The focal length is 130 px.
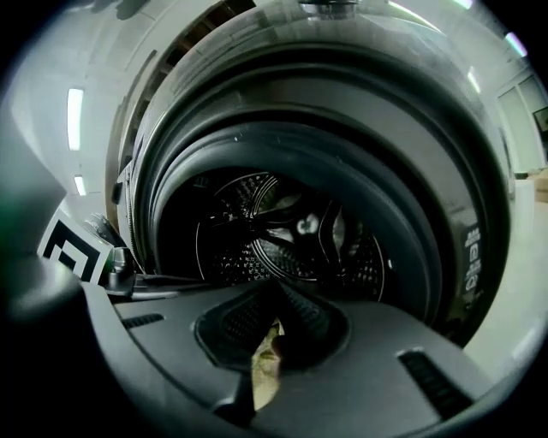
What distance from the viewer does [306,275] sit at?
0.52 meters

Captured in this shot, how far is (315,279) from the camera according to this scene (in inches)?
19.51

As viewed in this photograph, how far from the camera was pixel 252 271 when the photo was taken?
1.743 feet

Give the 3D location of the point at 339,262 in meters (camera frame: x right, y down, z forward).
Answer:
(0.233, 0.181, 0.456)

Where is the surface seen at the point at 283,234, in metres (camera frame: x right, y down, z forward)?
(0.020, 0.084, 0.559)

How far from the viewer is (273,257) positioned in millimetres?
573

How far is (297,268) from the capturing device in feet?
1.76

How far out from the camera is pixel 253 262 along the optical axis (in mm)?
556

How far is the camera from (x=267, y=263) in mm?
574

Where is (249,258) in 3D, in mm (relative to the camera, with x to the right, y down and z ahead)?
(-133, 193, 552)

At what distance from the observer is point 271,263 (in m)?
0.57

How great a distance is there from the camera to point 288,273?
0.55 metres
